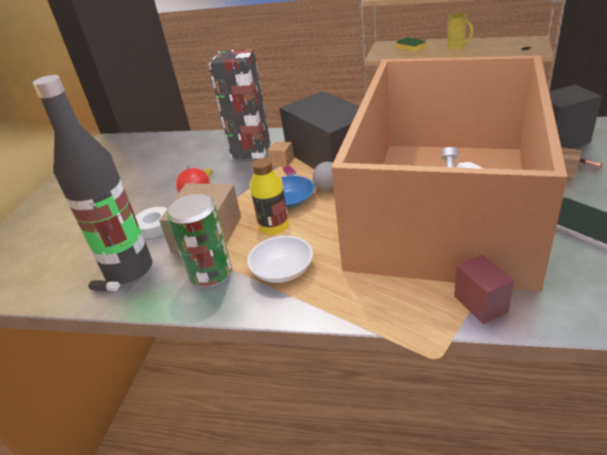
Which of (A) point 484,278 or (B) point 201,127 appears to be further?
(B) point 201,127

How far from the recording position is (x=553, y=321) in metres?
0.595

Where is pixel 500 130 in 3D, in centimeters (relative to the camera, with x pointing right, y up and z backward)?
(35.5, 17.5, -90.1)

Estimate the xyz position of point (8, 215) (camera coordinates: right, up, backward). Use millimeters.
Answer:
(-562, 23, -951)

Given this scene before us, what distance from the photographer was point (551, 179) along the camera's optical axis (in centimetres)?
54.0

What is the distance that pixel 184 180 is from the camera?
87.6 cm

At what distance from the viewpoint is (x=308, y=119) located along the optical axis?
0.898 meters

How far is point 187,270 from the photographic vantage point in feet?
2.323

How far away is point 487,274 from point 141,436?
3.322 ft

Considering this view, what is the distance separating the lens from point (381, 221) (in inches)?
25.14

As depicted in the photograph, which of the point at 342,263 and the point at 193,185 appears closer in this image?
the point at 342,263

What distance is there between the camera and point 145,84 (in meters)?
2.010

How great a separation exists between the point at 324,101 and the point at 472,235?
0.455m

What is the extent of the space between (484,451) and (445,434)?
8.8cm

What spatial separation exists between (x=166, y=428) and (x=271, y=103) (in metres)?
2.011

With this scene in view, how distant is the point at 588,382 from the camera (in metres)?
1.214

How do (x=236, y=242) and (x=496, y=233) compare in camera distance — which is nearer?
(x=496, y=233)

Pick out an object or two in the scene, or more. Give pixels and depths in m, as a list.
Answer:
- box (241, 103): 0.946 m
- ball (323, 177): 0.845 m
- bowl (280, 259): 0.743 m
- bottle (268, 198): 0.759 m
